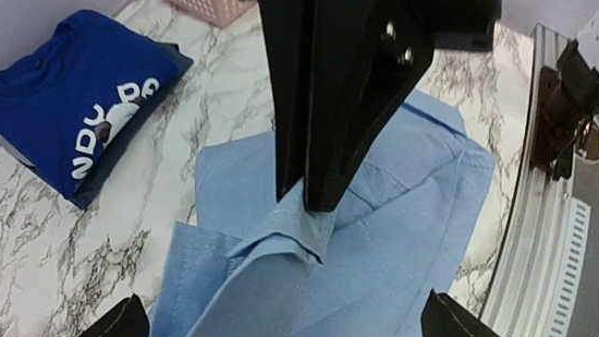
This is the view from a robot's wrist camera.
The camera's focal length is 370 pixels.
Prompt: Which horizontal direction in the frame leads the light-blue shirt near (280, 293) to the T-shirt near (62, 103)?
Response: left

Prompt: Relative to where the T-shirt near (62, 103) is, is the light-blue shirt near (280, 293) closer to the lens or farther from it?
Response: closer

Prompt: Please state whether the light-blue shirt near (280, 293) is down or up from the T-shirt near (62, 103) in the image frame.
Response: down

